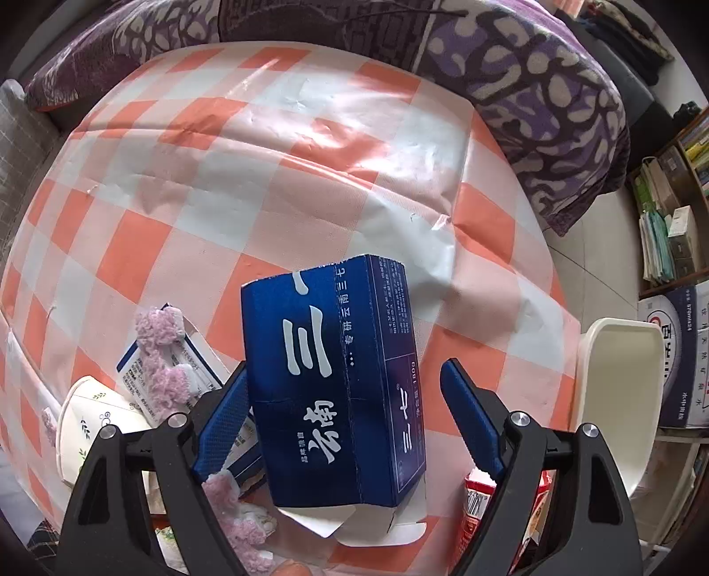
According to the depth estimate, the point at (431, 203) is 15.5 cm from the camera.
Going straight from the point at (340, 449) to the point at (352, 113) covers 20.4 cm.
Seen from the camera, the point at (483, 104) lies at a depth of 21.4 cm.
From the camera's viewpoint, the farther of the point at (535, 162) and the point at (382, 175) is the point at (535, 162).
